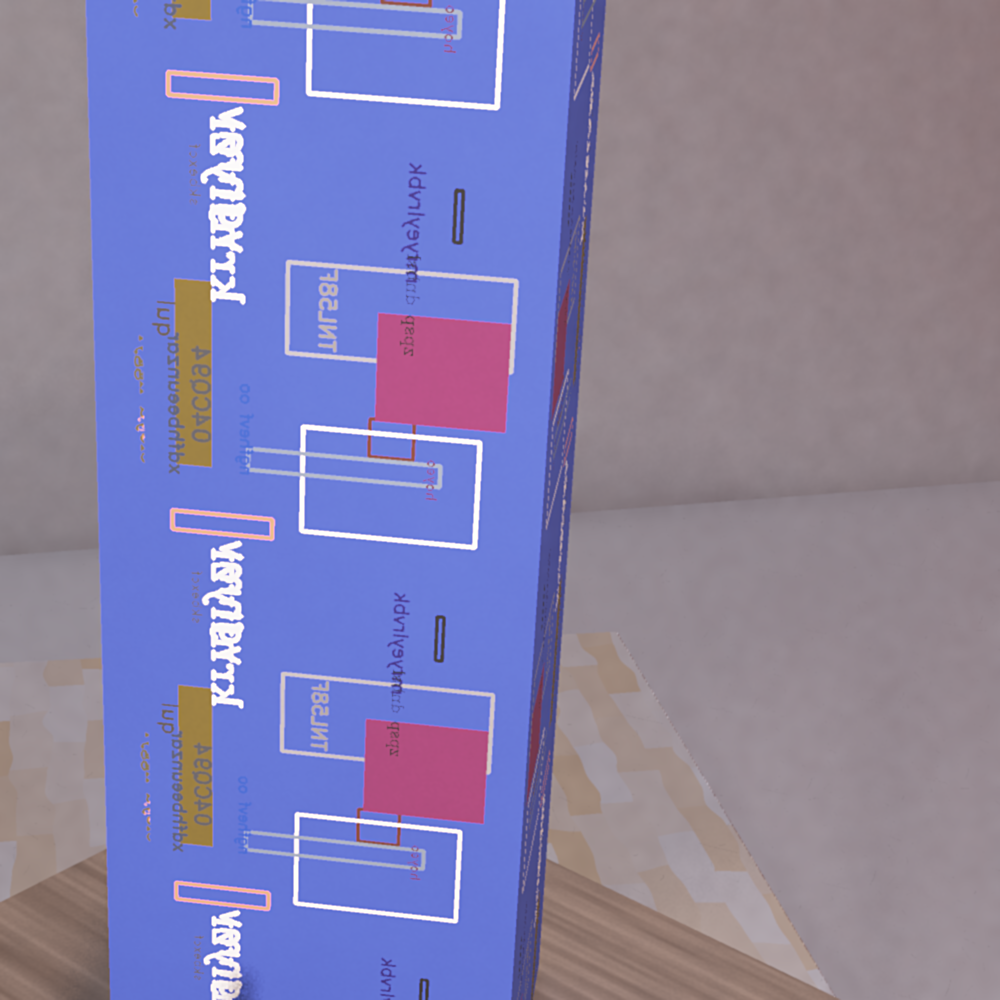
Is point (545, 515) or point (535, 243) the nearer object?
point (535, 243)

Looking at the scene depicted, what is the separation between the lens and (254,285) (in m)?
0.31

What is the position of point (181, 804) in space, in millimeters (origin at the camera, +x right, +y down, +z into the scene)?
(-53, 51, 345)

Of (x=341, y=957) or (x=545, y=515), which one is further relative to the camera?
(x=341, y=957)

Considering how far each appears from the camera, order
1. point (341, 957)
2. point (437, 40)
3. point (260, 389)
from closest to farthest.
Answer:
point (437, 40), point (260, 389), point (341, 957)

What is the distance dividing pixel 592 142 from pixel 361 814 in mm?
121

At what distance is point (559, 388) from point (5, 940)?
18.8 centimetres

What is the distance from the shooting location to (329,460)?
1.044ft

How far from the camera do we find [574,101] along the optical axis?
11.98 inches

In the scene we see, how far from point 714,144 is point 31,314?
3.608 feet

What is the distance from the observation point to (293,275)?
0.31 m

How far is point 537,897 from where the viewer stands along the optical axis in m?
0.40

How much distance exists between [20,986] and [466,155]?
8.33 inches

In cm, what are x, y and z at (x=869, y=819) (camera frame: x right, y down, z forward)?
(46.4, 40.1, 259.9)

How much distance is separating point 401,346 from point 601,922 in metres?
0.18

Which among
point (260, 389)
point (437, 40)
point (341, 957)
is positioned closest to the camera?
point (437, 40)

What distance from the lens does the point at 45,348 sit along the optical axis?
3092 millimetres

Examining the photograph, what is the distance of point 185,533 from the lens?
32.6cm

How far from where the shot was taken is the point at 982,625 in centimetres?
314.5

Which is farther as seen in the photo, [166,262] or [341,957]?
[341,957]

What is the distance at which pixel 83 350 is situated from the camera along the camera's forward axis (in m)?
3.11

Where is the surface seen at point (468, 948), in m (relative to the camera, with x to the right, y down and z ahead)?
(-0.005, 0.076, 0.349)

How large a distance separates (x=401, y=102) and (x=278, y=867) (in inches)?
5.16
